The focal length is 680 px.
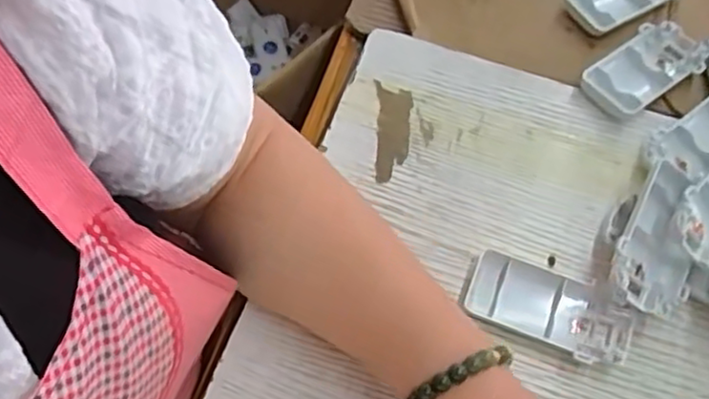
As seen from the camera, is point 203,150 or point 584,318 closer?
point 203,150

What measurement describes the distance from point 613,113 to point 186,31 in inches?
12.21

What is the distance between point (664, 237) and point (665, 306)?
48 millimetres

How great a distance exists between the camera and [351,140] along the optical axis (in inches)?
18.50

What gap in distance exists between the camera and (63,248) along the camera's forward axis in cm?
24.6

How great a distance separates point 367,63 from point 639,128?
0.19m

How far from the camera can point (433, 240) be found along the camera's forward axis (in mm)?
438

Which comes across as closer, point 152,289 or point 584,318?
point 152,289

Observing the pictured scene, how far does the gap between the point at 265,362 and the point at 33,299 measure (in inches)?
7.06

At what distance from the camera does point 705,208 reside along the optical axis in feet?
1.36

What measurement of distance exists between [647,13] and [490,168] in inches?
7.30

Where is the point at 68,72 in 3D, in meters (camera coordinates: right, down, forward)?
(-0.097, -0.043, 0.226)

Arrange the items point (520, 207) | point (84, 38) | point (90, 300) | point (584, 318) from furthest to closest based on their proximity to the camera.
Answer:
point (520, 207) > point (584, 318) > point (90, 300) > point (84, 38)

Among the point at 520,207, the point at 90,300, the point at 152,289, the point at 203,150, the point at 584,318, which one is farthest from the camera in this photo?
the point at 520,207

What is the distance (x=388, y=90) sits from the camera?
0.49m

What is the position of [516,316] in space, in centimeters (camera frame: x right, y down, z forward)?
(9.6, 7.0, 40.8)

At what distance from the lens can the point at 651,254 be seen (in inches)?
16.34

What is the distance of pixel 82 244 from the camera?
0.25 m

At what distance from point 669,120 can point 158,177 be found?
13.96 inches

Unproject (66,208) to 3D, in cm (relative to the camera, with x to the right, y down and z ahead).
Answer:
(-10.7, 0.3, 24.5)

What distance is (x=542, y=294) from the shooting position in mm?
417

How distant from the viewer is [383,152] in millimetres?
466
